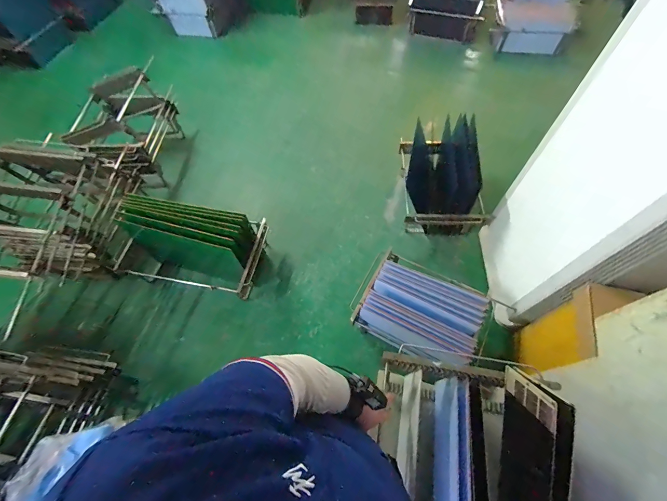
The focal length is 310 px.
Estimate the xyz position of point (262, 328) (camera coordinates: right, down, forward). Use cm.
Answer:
(-35.4, 38.8, 154.5)

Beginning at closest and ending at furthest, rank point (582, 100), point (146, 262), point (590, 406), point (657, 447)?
point (657, 447) < point (590, 406) < point (582, 100) < point (146, 262)

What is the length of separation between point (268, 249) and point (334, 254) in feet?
1.18

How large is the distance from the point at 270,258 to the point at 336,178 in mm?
817

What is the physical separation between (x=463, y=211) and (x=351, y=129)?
1069 mm

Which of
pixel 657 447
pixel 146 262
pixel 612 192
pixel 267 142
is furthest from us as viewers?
pixel 267 142

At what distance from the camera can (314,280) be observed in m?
1.68

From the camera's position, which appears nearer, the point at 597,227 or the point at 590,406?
the point at 590,406

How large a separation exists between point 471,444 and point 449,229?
1210 mm

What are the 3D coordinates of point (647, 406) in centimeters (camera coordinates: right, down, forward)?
(56.0, 27.8, 54.9)

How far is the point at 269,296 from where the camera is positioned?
1.63m

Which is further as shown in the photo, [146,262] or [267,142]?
[267,142]

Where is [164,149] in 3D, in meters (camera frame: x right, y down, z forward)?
(-1.063, -0.638, 1.949)

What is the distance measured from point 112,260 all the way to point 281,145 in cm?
127.2

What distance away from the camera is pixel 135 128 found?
6.349 feet

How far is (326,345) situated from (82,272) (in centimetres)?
129.0

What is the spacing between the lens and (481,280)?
154.9 cm

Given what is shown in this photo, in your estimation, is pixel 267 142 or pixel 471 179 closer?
pixel 471 179

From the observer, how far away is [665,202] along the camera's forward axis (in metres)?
0.72

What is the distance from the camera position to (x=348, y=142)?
2.18 m

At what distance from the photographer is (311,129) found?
2206 mm

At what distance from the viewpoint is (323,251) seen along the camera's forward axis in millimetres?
1738

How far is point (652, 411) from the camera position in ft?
1.76
